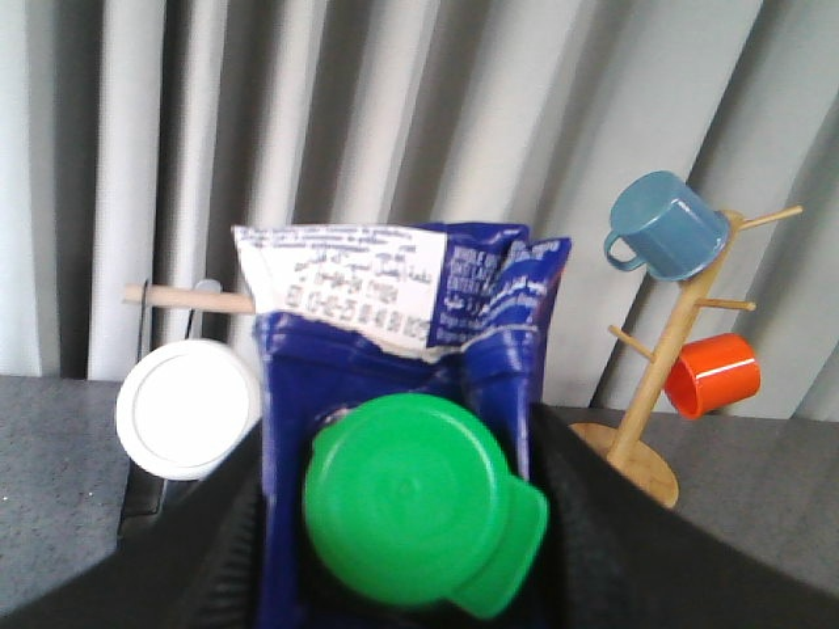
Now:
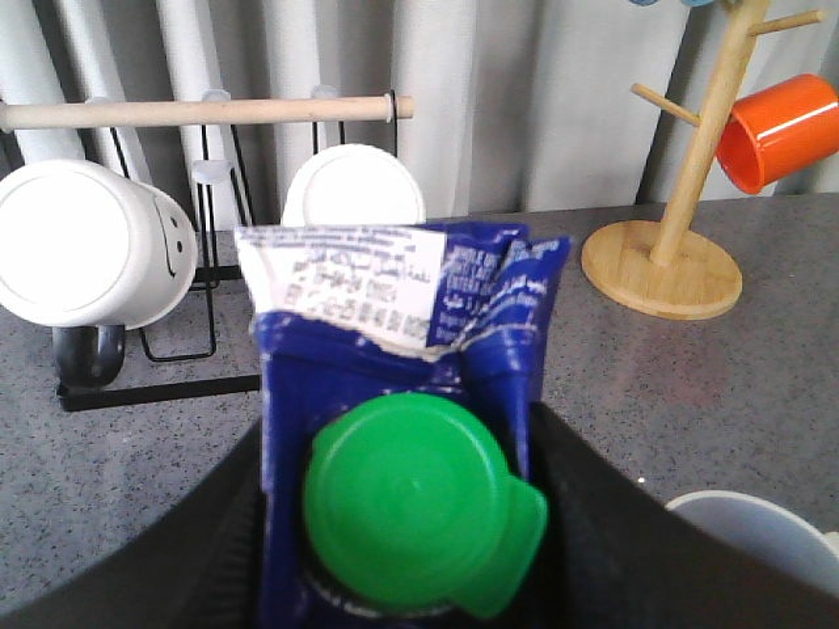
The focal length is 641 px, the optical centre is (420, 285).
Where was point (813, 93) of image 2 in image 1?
[737, 349]
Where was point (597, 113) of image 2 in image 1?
[569, 332]
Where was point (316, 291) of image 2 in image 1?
moved
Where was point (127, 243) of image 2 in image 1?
[246, 415]
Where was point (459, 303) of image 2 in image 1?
moved
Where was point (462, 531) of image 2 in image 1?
moved
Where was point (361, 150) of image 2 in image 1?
hidden
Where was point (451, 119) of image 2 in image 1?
hidden
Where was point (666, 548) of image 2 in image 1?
on the gripper
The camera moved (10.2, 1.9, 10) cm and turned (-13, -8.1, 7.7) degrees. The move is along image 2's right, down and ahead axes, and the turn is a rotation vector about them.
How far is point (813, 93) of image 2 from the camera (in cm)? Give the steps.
Match in image 1: (737, 349)
Lens distortion: small
With the camera's turn undone = (737, 349) rotated by (13, 8.1, -7.7) degrees = (860, 148)
Shift in y = 148 - 93 = 55 px
Pixels from centre = 148 - 285 = -137 px
Depth = (focal length * move down - pixels from centre * move ahead) / shift = (641 * 1.9 - (-137) * 10) / 55 = (1217.9 - (-1370)) / 55 = 2587.9 / 55 = 47.1 cm
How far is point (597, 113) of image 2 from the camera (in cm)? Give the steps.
Match in image 1: (569, 332)
Lens distortion: small
With the camera's turn undone = (569, 332) rotated by (13, 8.1, -7.7) degrees = (666, 157)
Shift in x = 666 - 597 = 69 px
Pixels from centre = 666 - 420 = 246 px
Depth = (focal length * move right - pixels from centre * move ahead) / shift = (641 * 10.2 - 246 * 10) / 69 = (6538.2 - 2460) / 69 = 4078.2 / 69 = 59.1 cm
